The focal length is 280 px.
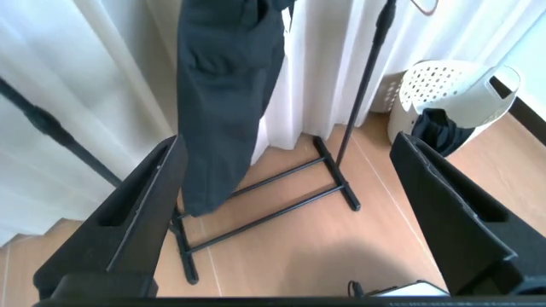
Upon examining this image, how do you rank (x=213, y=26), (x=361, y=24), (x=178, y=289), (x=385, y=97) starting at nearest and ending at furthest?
1. (x=213, y=26)
2. (x=361, y=24)
3. (x=178, y=289)
4. (x=385, y=97)

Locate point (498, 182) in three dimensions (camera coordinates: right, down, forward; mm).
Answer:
(1020, 127, 1236)

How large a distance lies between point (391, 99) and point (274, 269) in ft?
3.19

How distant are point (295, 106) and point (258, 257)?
24.73 inches

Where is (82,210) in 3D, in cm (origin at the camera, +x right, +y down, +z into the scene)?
(-80.9, 23.9, 118.8)

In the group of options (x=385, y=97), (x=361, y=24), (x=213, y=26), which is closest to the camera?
(x=213, y=26)

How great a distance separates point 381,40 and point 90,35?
654 millimetres

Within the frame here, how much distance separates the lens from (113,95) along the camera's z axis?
731 mm

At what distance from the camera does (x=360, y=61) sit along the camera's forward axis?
1043 mm

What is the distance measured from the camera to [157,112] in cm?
82.8

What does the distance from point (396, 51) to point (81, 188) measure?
128.6 cm

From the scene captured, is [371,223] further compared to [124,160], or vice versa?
[371,223]

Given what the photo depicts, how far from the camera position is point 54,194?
3.338ft

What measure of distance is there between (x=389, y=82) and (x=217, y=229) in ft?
3.30

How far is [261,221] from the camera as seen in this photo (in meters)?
1.22

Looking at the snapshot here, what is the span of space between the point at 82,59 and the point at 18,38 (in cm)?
11.1

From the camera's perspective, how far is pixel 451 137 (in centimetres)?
103.9

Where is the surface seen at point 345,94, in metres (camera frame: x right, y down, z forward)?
(0.322, -0.262, 1.208)

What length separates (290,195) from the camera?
127.7 centimetres

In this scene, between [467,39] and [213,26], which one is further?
[467,39]

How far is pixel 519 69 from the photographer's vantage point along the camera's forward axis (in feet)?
4.46

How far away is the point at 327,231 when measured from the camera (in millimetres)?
1180
